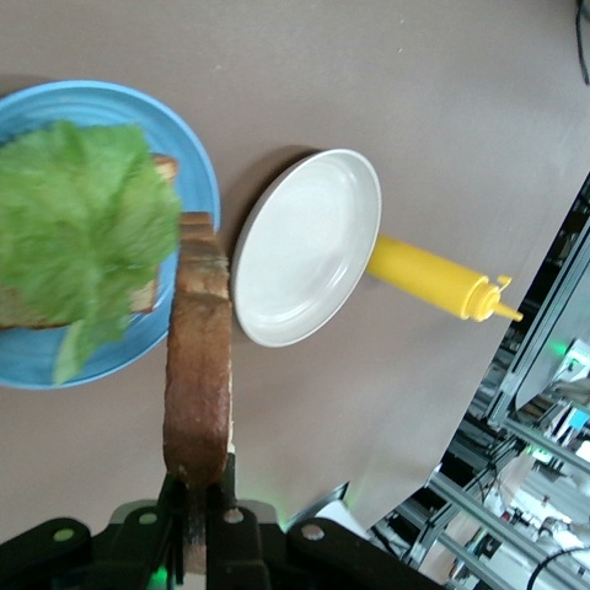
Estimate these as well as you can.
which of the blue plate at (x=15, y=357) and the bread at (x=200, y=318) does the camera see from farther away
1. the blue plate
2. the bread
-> 1
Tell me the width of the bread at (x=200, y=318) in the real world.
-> 1.7 centimetres
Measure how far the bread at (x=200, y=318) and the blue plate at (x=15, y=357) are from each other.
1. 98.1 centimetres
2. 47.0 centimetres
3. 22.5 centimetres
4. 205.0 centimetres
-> 3
